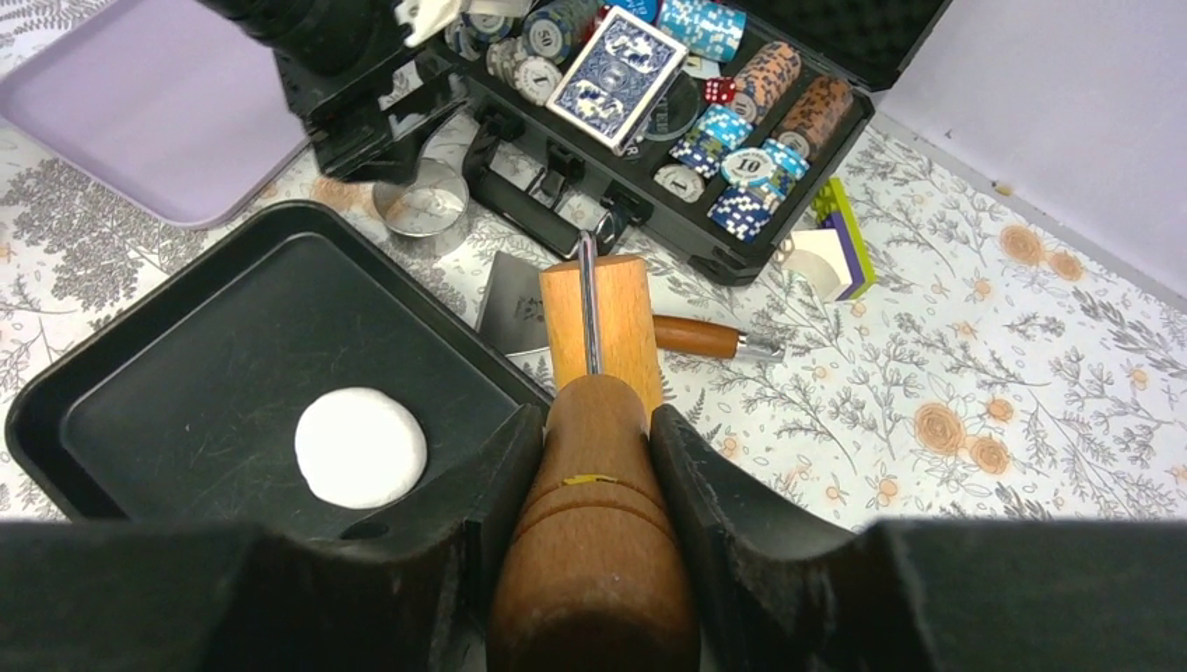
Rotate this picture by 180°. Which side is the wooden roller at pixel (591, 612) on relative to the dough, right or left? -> left
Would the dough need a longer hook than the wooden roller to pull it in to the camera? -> yes
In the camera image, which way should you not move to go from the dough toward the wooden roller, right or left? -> left
